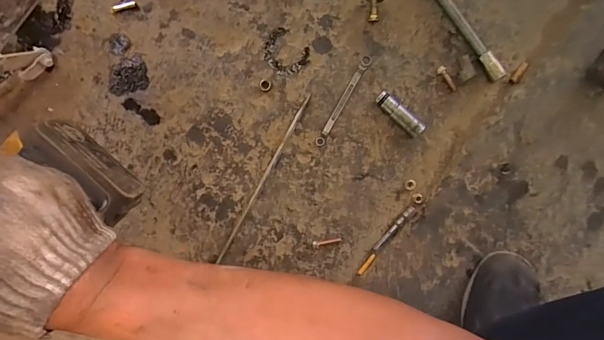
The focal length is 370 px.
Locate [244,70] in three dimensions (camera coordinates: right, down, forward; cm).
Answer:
(-8.3, -14.4, 54.0)

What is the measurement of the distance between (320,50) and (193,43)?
183 millimetres

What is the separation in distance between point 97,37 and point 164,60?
0.326 feet

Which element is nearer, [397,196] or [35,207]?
[35,207]

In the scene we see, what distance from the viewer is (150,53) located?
539 millimetres

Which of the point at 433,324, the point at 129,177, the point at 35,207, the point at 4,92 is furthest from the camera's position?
the point at 4,92

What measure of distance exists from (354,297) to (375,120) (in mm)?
332

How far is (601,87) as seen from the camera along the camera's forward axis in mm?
503

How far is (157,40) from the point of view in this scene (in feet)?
1.76

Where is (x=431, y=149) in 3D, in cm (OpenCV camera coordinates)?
(18.7, -3.0, 54.2)

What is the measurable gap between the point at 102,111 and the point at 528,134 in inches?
23.61

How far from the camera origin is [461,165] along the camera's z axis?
522 mm

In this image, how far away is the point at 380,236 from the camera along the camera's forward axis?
21.63 inches

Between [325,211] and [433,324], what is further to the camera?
[325,211]

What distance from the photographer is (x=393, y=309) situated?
256 mm

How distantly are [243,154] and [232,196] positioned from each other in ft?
0.21

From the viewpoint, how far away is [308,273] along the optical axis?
55.8 cm

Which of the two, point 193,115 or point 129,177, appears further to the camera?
point 193,115

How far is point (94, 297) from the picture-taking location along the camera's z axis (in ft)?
0.76

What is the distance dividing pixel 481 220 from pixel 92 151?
1.587 feet

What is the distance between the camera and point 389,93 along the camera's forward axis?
0.54 m

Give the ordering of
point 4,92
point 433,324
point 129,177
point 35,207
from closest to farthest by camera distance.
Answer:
point 35,207 < point 433,324 < point 129,177 < point 4,92

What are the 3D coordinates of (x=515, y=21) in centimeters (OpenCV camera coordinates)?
(29.6, -20.6, 51.9)
